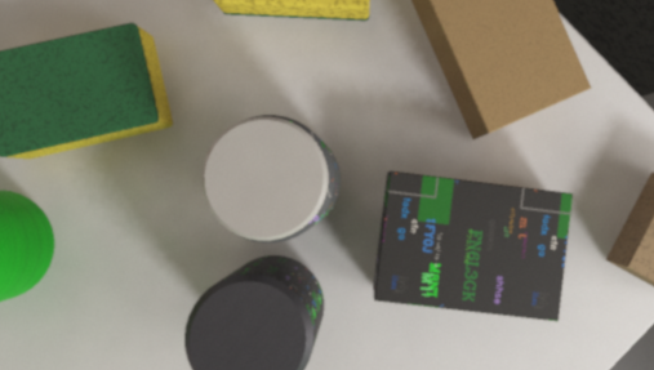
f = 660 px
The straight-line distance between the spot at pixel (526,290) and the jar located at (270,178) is 188 mm.
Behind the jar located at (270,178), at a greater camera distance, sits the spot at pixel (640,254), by 75 mm.
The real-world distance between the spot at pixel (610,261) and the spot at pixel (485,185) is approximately 128 mm.
